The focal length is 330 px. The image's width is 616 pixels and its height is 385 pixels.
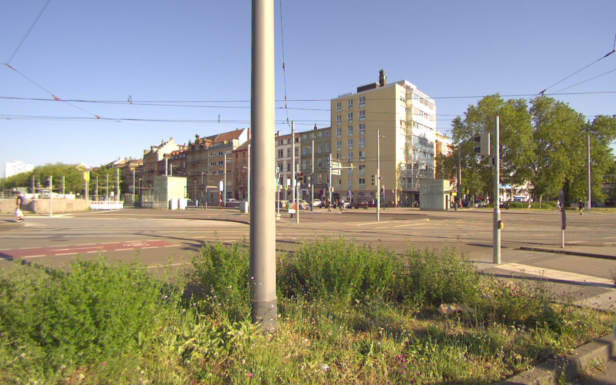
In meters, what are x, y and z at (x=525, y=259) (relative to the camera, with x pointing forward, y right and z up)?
(8.29, 5.49, -1.62)

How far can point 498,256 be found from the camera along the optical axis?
28.6 feet

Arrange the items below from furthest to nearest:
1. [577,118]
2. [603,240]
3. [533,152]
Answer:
[577,118] > [533,152] > [603,240]

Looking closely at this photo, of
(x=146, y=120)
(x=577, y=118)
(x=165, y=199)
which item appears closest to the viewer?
(x=146, y=120)

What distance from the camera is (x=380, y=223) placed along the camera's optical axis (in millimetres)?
19103

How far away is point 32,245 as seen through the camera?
999cm

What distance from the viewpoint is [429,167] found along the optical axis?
72.9 meters

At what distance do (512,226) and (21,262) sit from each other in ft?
65.9

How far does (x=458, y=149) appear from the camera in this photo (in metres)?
61.1

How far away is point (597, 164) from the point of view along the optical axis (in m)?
58.3

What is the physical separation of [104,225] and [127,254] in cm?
1010

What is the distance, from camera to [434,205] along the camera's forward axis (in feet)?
152

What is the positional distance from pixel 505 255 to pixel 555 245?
225 centimetres

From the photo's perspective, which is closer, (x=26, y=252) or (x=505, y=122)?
(x=26, y=252)

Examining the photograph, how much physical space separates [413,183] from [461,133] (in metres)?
12.9

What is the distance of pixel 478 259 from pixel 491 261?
0.32m

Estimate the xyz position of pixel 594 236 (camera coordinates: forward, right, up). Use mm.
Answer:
(13018, 11358, -1677)

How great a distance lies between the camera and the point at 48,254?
340 inches

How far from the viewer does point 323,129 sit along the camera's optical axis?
245 feet

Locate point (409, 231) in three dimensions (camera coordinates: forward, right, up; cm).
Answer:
(1475, 457, -167)

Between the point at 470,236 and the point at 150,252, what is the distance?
1137 centimetres

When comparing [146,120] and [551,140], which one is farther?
[551,140]
